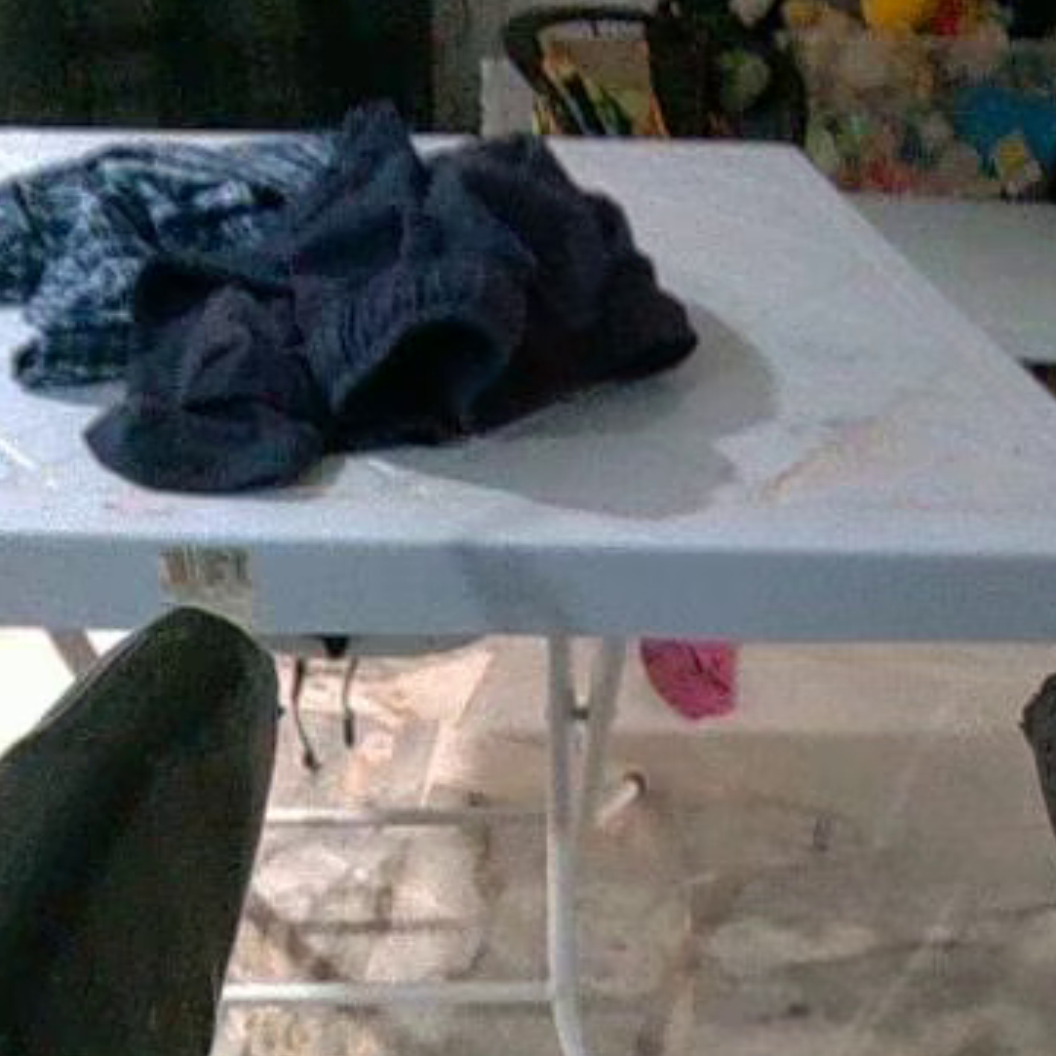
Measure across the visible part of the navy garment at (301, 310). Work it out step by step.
Actual span ≈ 22.5 cm
Edges: (130, 369), (614, 204)
Apparent span = √((614 − 130)² + (369 − 204)²) = 511 px
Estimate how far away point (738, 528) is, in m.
0.443
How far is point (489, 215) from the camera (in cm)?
47.2
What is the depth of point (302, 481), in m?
0.455
